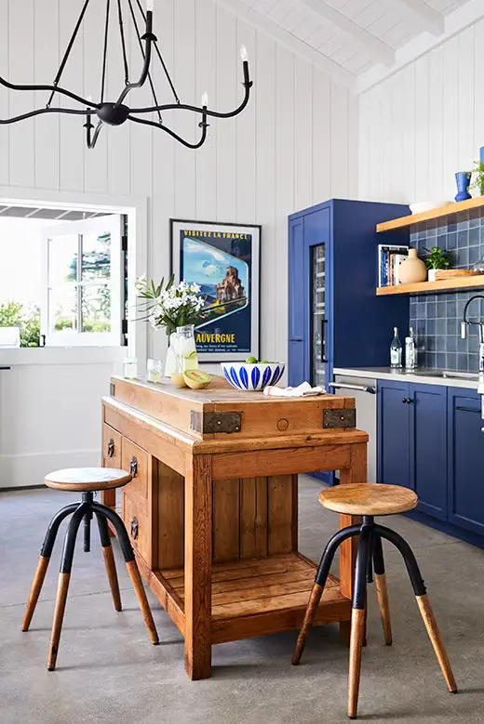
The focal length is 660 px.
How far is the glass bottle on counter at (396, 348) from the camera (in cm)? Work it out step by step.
Edge pixels: (396, 326), (395, 369)
Real span ≈ 32.0 cm
Span in pixels = √((396 − 395)² + (369 − 326)²) = 43 px
Distance from the camera = focal length × real span / span in pixels = 660 × 32.0 / 43 = 491.2 cm
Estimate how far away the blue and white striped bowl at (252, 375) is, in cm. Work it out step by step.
Edge pixels: (221, 370), (284, 370)
Real span ≈ 24.9 cm
Span in pixels = 284 − 221 = 63 px
Distance from the camera = focal length × real span / span in pixels = 660 × 24.9 / 63 = 260.9 cm
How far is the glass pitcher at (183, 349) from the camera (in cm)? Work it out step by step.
Edge pixels: (180, 326), (185, 371)
Real span ≈ 21.1 cm
Span in pixels = √((185 − 180)² + (371 − 326)²) = 45 px
Distance from the camera = focal length × real span / span in pixels = 660 × 21.1 / 45 = 309.5 cm
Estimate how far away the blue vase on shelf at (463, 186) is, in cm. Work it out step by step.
Edge pixels: (463, 171), (463, 201)
Real span ≈ 19.0 cm
Span in pixels = 201 − 171 = 30 px
Distance from the camera = focal length × real span / span in pixels = 660 × 19.0 / 30 = 418.0 cm
